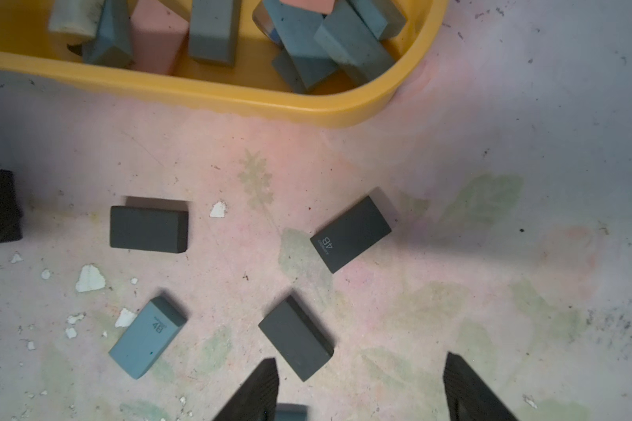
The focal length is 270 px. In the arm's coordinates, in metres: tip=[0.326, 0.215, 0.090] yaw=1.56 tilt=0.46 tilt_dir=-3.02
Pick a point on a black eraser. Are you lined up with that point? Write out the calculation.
Black eraser: pixel (360, 226)
Going straight down, the gripper lands at: (363, 299)
Offset right in the picture ≈ -0.002 m
Offset up in the picture ≈ 0.045 m
Picture right, in the arm's axes = (cos(yaw), sin(yaw)) = (cos(1.56), sin(1.56)) = (0.011, 1.000)
Picture up, in the arm's axes = (-sin(yaw), cos(yaw)) = (-1.000, 0.011)
Move = offset right × picture right + offset up × picture up = -0.002 × (0.011, 1.000) + 0.045 × (-1.000, 0.011) = (-0.045, -0.002) m
Target = tip + move = (0.326, 0.215) + (-0.045, -0.002) = (0.281, 0.213) m
Distance to move = √((-0.045)² + (-0.002)²) = 0.045 m
Lined up (within 0.02 m)? 0.045 ≥ 0.02, so no
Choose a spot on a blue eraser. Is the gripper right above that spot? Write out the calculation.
Blue eraser: pixel (344, 36)
Going straight down, the gripper lands at: (363, 299)
Offset right in the picture ≈ -0.009 m
Offset up in the picture ≈ 0.135 m
Picture right, in the arm's axes = (cos(yaw), sin(yaw)) = (cos(1.56), sin(1.56)) = (0.011, 1.000)
Picture up, in the arm's axes = (-sin(yaw), cos(yaw)) = (-1.000, 0.011)
Move = offset right × picture right + offset up × picture up = -0.009 × (0.011, 1.000) + 0.135 × (-1.000, 0.011) = (-0.135, -0.008) m
Target = tip + move = (0.326, 0.215) + (-0.135, -0.008) = (0.191, 0.207) m
Distance to move = √((-0.135)² + (-0.008)²) = 0.135 m
Lined up (within 0.02 m)? 0.135 ≥ 0.02, so no
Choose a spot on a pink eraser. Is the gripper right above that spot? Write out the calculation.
Pink eraser: pixel (158, 26)
Going straight down, the gripper lands at: (363, 299)
Offset right in the picture ≈ -0.119 m
Offset up in the picture ≈ 0.152 m
Picture right, in the arm's axes = (cos(yaw), sin(yaw)) = (cos(1.56), sin(1.56)) = (0.011, 1.000)
Picture up, in the arm's axes = (-sin(yaw), cos(yaw)) = (-1.000, 0.011)
Move = offset right × picture right + offset up × picture up = -0.119 × (0.011, 1.000) + 0.152 × (-1.000, 0.011) = (-0.153, -0.117) m
Target = tip + move = (0.326, 0.215) + (-0.153, -0.117) = (0.173, 0.098) m
Distance to move = √((-0.153)² + (-0.117)²) = 0.193 m
Lined up (within 0.02 m)? 0.193 ≥ 0.02, so no
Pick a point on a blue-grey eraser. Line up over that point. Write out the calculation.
Blue-grey eraser: pixel (150, 334)
Going straight down, the gripper lands at: (363, 299)
Offset right in the picture ≈ -0.136 m
Offset up in the picture ≈ -0.020 m
Picture right, in the arm's axes = (cos(yaw), sin(yaw)) = (cos(1.56), sin(1.56)) = (0.011, 1.000)
Picture up, in the arm's axes = (-sin(yaw), cos(yaw)) = (-1.000, 0.011)
Move = offset right × picture right + offset up × picture up = -0.136 × (0.011, 1.000) + (-0.020) × (-1.000, 0.011) = (0.019, -0.136) m
Target = tip + move = (0.326, 0.215) + (0.019, -0.136) = (0.345, 0.079) m
Distance to move = √(0.019² + (-0.136)²) = 0.137 m
Lined up to begin with (within 0.02 m)? 0.137 ≥ 0.02, so no
